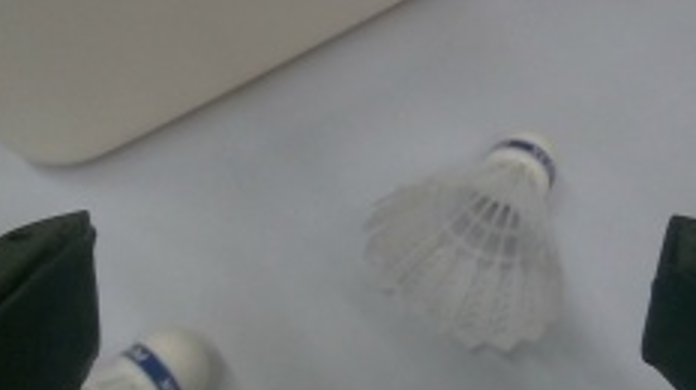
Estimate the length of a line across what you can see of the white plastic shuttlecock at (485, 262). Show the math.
Physical size ≈ 6.8 cm
Edge pixels: (445, 174), (522, 341)
Size in the image = √((522 − 445)² + (341 − 174)²) = 184 px
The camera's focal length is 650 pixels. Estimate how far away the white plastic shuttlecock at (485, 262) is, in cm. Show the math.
Distance from the camera = focal length × physical size ÷ size in the image = 650 × 6.8 ÷ 184 = 24.0 cm
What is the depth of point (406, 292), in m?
0.23
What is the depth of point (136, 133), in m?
0.25
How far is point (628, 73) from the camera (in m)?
0.28
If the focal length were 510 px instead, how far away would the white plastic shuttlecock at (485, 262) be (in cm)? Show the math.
Distance from the camera = focal length × physical size ÷ size in the image = 510 × 6.8 ÷ 184 = 18.8 cm
